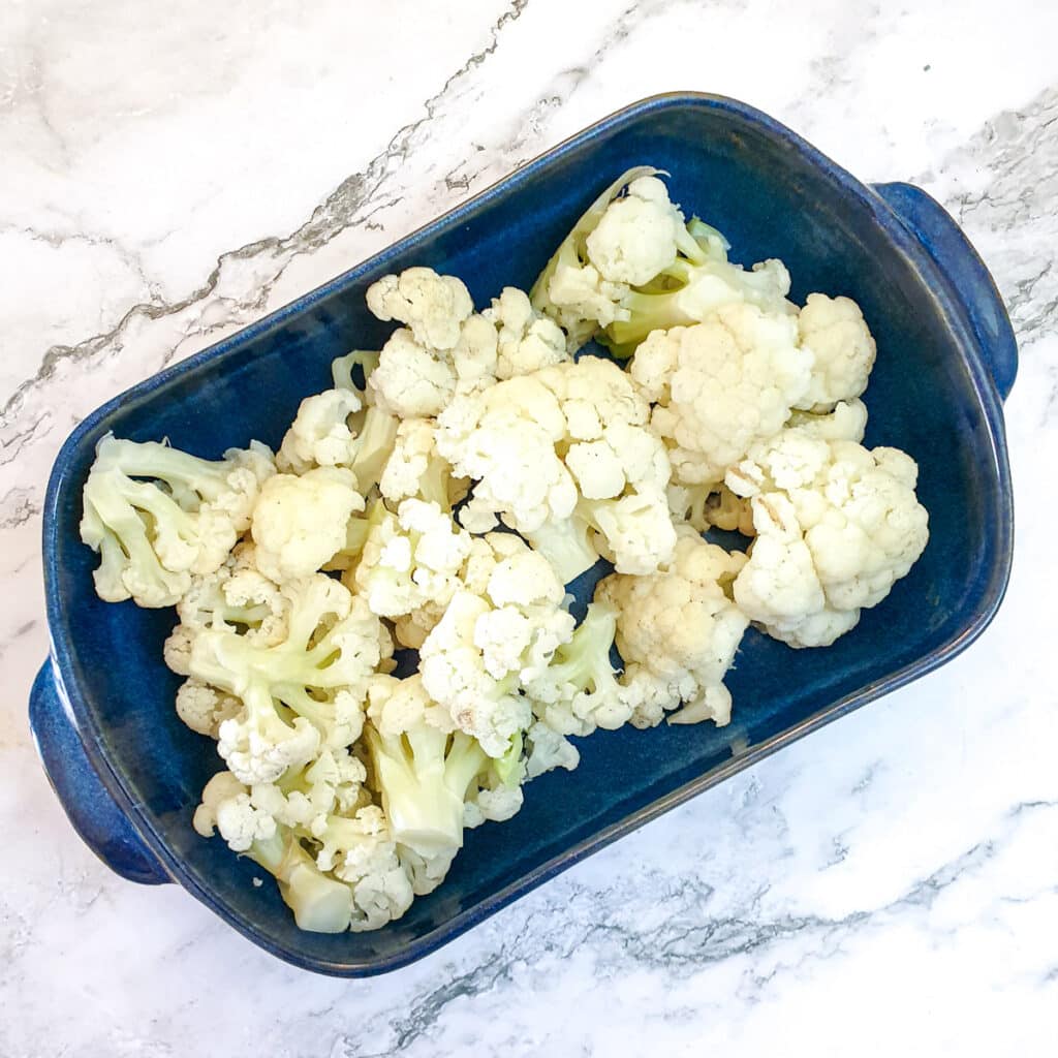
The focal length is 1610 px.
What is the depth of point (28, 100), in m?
0.51
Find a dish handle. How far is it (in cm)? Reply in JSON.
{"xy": [85, 788], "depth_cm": 46.5}
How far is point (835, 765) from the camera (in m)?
0.53
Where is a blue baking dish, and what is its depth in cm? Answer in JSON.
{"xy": [622, 767], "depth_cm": 49.9}
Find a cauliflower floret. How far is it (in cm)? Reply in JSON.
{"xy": [647, 271], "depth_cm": 47.1}
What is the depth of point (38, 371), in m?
0.52
